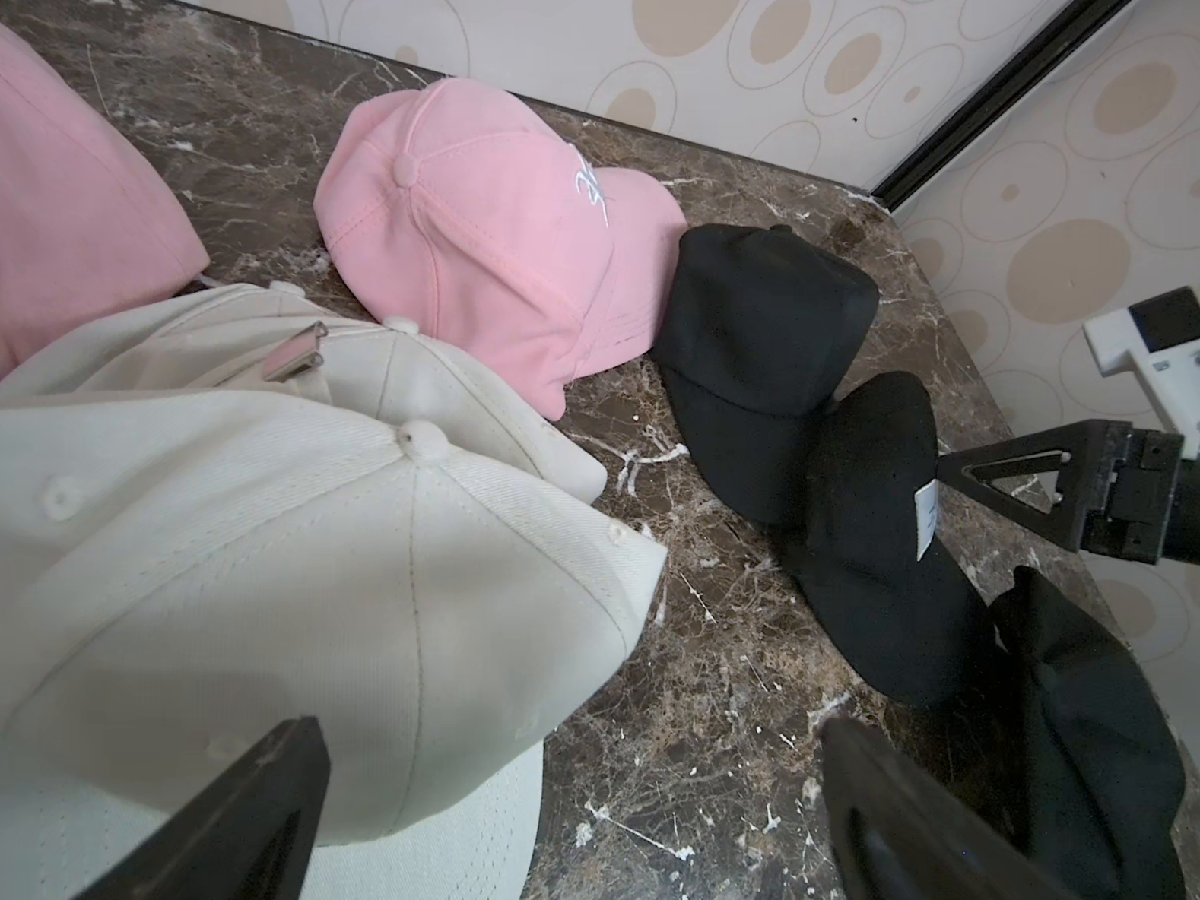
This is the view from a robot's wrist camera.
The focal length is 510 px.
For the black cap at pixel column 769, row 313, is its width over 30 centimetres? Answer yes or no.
no

